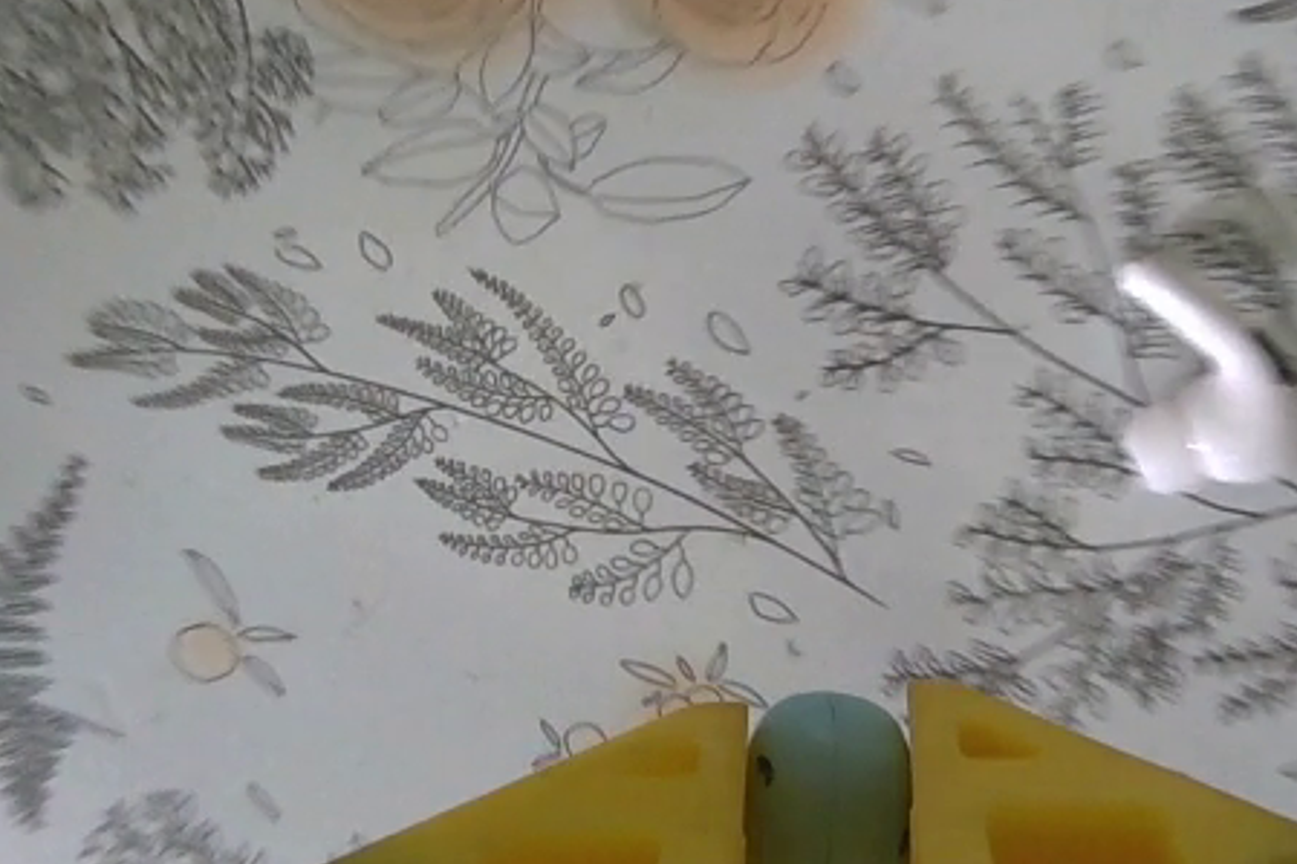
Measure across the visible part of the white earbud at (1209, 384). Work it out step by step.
Physical span ≈ 2.4 cm
Edges: (1206, 288), (1213, 481)
Apparent span = √((1213 - 1206)² + (481 - 288)²) = 193 px
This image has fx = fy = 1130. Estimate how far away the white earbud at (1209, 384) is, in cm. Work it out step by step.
Distance = focal length × physical span / apparent span = 1130 × 2.4 / 193 = 14.1 cm
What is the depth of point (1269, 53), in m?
0.150
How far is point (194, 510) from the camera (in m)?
0.149
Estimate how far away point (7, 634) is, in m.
0.149
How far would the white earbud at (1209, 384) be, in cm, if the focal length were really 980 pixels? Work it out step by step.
Distance = focal length × physical span / apparent span = 980 × 2.4 / 193 = 12.2 cm
